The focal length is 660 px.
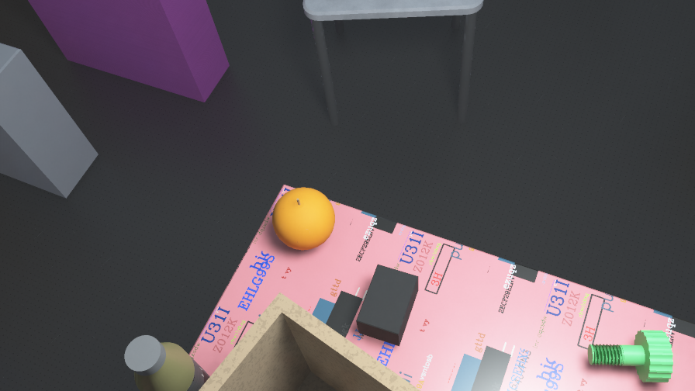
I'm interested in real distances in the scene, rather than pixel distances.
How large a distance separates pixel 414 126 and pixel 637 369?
1383mm

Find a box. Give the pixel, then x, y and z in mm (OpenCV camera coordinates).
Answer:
[388,305], at (41, 110, 660)

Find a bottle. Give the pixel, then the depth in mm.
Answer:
(163, 366), 547 mm

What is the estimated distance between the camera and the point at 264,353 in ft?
1.77

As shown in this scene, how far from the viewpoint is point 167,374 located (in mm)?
552

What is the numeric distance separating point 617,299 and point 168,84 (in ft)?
5.57

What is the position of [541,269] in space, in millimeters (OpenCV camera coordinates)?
(498, 191, 1697)

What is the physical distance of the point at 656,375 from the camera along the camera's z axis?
606 millimetres

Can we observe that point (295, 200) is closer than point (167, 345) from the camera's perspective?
No

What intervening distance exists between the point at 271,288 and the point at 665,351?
395 mm

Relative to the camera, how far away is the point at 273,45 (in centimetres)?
218.9

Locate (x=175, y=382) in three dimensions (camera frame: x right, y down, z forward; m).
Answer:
(-0.146, 0.159, 0.561)

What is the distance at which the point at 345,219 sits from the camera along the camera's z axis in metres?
0.76

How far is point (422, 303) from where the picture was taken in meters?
0.70

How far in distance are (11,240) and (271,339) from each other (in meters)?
1.63

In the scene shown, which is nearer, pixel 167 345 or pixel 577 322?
pixel 167 345

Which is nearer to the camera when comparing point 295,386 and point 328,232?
point 295,386

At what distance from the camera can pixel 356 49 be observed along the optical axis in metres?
2.15

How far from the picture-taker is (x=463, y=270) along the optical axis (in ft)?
2.34

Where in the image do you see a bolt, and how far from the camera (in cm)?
(640,355), 61.7 cm
